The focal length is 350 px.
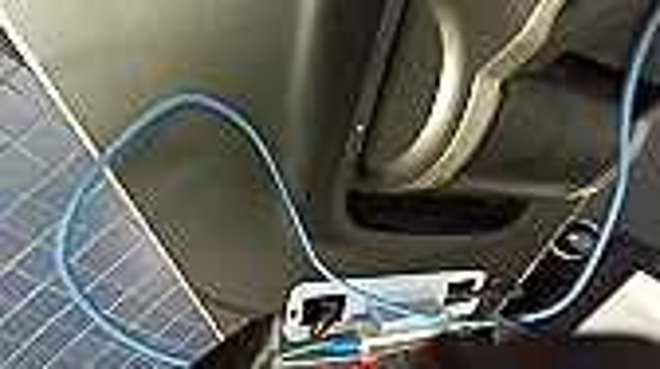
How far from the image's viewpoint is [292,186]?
0.250 meters

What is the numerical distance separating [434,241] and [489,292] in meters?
0.141

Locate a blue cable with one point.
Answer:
(143, 119)

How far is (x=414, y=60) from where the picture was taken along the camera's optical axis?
0.637 feet

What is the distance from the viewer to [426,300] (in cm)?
34.2

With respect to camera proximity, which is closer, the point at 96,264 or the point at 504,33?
the point at 504,33

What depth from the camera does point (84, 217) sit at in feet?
1.691

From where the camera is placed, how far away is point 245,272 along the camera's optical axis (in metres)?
0.258

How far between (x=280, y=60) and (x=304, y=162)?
0.223 feet

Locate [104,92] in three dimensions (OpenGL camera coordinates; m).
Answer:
(-0.117, 0.054, -0.186)

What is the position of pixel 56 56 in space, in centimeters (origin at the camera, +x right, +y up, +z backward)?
(-13.3, 6.8, -17.3)

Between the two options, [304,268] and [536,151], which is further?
[304,268]

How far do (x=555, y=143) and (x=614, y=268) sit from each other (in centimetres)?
90.1

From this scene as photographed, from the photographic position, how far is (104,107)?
0.617ft

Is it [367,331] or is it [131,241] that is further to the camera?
[131,241]

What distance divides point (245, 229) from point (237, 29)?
128mm

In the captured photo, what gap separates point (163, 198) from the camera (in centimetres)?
21.5

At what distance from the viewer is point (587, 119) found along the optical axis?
208 mm
